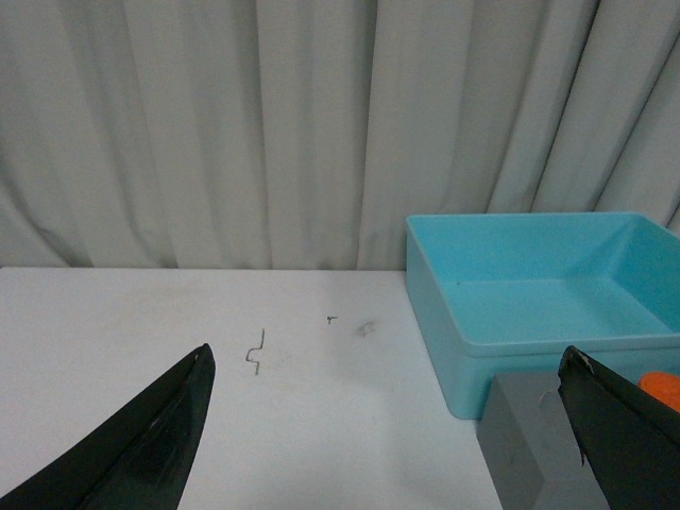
Q1. What's the forward offset of the round-recess cube at x=526, y=441 from the fingertips along the tool axis?
[A] 10.7 centimeters [B] 3.5 centimeters [C] 6.2 centimeters
A1. [A]

Q2. The gripper should point straight at the round-recess cube at x=526, y=441. How far must it move in each in-plane direction?
[A] 11.7 centimeters to the left; 17.7 centimeters down [B] 11.7 centimeters to the right; 17.7 centimeters down [C] 11.7 centimeters to the right; 17.7 centimeters up [D] 11.7 centimeters to the left; 17.7 centimeters up
A2. [B]

